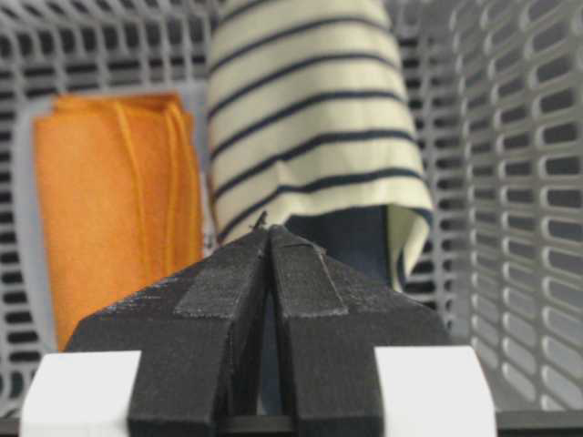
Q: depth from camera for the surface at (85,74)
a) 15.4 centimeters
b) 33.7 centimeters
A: b
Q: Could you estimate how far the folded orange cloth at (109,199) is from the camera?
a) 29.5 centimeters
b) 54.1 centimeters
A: a
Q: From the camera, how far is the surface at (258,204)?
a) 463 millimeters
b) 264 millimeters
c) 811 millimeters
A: b
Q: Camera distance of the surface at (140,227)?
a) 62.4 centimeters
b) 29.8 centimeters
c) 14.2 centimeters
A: b
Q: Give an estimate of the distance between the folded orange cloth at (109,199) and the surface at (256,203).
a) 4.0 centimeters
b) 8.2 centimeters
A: b
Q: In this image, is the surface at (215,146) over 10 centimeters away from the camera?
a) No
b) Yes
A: b
